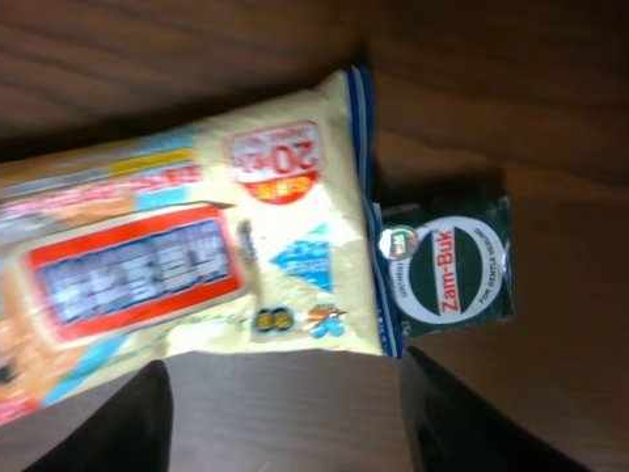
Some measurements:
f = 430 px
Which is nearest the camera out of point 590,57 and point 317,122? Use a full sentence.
Looking at point 590,57 and point 317,122, the camera sits closer to point 317,122.
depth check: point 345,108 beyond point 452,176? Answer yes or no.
No.
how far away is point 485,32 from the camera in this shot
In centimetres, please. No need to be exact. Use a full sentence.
From where the picture was taken, point 485,32 is about 20 centimetres away.
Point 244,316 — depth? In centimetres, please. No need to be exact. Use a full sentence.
Measured from the camera, point 244,316 is 19 centimetres away.
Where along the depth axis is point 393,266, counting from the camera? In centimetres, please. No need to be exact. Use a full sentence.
The range from the camera to point 393,266 is 20 centimetres.
